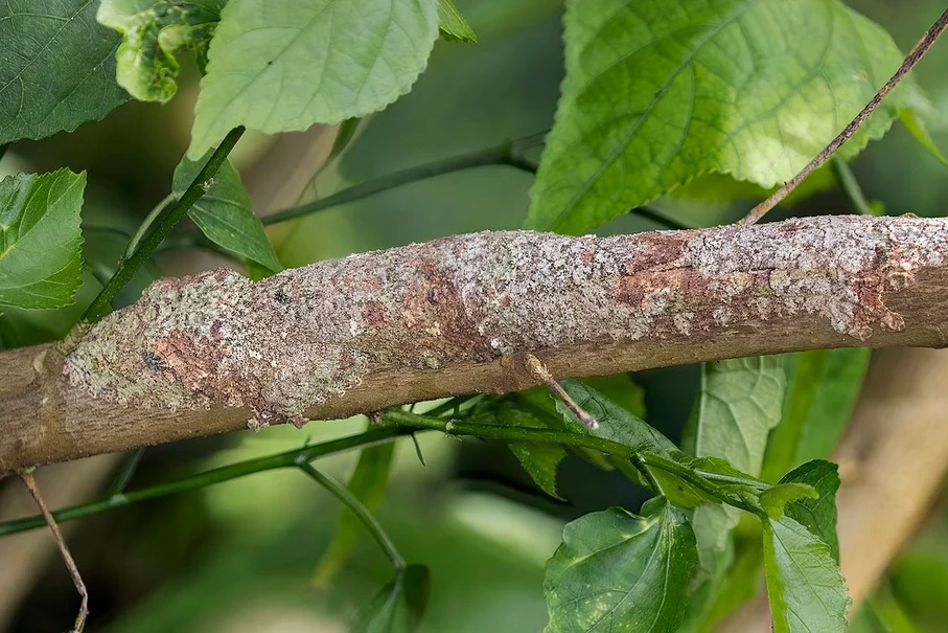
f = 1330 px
depth of the thin branch at x=162, y=230	0.234 meters
the thin branch at x=162, y=230 length estimate	0.044 meters
farthest of the bare stick at x=558, y=389 and the green leaf at x=730, y=441	The green leaf
the bare stick at x=558, y=389 overall length	0.017 meters
